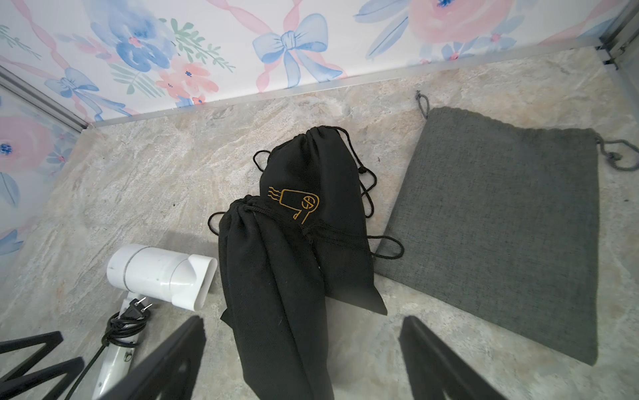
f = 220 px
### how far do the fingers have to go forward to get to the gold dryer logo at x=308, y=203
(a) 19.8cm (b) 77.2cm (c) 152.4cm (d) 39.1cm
a

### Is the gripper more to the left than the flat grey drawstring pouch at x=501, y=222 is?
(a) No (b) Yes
b

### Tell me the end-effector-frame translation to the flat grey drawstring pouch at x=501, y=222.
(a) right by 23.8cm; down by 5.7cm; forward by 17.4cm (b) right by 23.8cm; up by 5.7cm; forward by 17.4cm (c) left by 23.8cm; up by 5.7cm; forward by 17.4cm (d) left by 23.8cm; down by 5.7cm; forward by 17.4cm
a

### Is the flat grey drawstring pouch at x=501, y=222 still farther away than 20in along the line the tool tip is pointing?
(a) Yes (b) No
b

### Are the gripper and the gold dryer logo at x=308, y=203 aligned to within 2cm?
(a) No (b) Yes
a

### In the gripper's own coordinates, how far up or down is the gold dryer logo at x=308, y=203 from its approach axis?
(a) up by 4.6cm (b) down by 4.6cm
b

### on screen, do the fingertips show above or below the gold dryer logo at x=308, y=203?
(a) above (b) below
b

